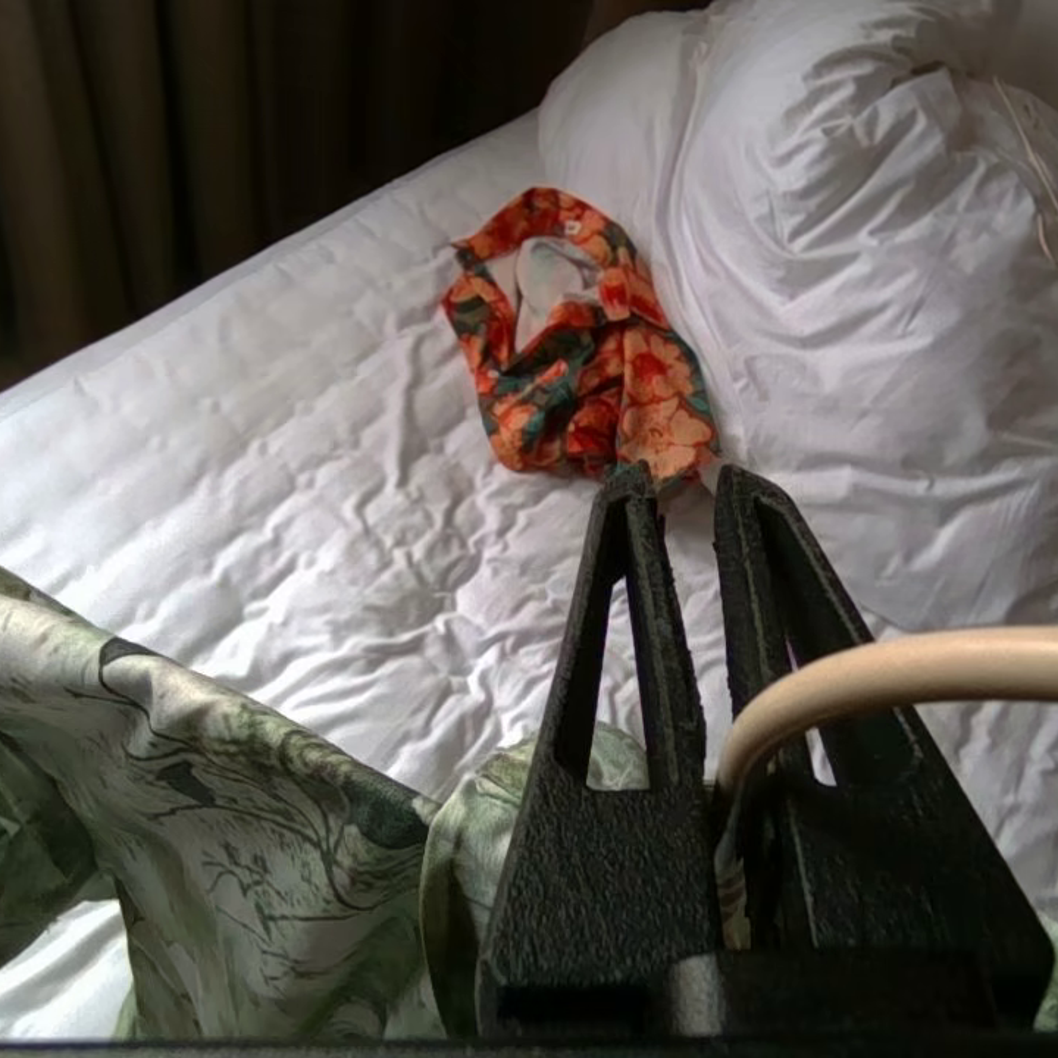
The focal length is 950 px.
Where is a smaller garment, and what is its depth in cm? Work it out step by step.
Location: (587, 372)
Edges: (474, 379), (663, 314)
Span in pixels = √((663 - 474)² + (379 - 314)²) = 200 px
Real span ≈ 22.3 cm
Distance = focal length × real span / span in pixels = 950 × 22.3 / 200 = 105.9 cm
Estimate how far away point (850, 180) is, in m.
0.927
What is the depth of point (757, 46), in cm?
103.1
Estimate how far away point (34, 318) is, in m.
1.634
